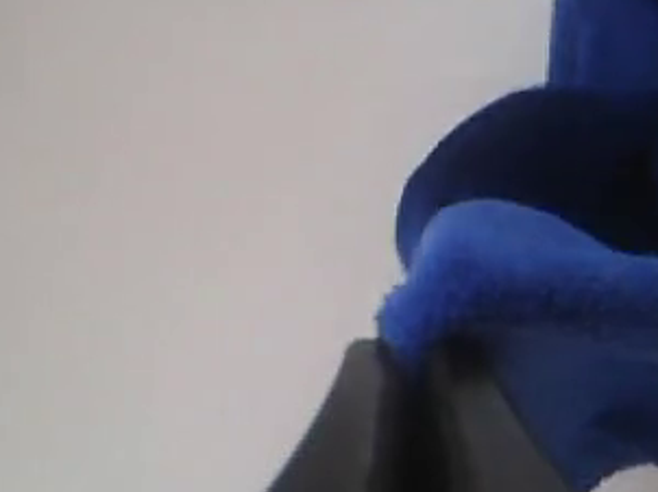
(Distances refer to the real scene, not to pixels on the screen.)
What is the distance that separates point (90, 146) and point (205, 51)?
0.244 feet

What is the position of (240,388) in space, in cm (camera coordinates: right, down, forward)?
(-3.7, 6.0, 46.7)

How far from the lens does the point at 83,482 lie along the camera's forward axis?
49.2 centimetres

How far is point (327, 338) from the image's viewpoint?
0.453 m

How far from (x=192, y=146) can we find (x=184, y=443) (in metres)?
0.133

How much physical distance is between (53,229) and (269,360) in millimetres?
137

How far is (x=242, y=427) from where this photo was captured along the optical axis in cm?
46.3

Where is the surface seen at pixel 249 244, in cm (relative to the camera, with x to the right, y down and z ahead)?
(-3.5, -0.1, 48.0)

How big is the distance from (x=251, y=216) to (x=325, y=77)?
0.071 meters

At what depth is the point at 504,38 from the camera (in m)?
0.446

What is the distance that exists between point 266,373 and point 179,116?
13.2cm

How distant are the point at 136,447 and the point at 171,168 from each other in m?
0.125

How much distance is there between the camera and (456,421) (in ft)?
0.319

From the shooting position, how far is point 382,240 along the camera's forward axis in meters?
0.451

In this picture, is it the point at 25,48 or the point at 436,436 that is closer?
the point at 436,436

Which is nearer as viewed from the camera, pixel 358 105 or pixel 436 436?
pixel 436 436

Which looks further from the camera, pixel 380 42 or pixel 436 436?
pixel 380 42

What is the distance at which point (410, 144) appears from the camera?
17.92 inches

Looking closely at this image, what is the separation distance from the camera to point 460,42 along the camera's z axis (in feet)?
1.492

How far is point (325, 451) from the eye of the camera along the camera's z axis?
0.094m

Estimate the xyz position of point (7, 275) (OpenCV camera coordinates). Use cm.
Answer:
(-15.4, 1.3, 53.5)
